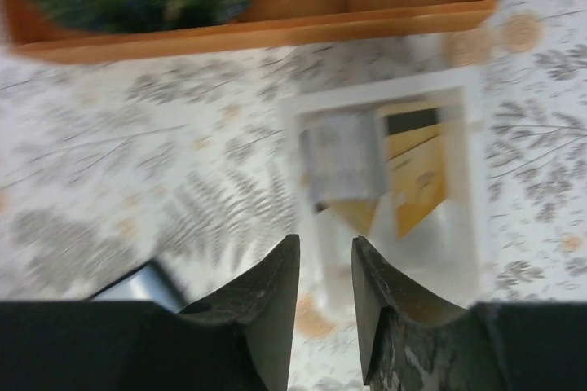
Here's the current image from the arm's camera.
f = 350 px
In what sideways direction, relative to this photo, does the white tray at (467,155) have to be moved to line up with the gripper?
Left.
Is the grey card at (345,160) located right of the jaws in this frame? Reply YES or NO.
YES.
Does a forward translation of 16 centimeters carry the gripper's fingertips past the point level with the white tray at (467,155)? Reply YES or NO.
YES.
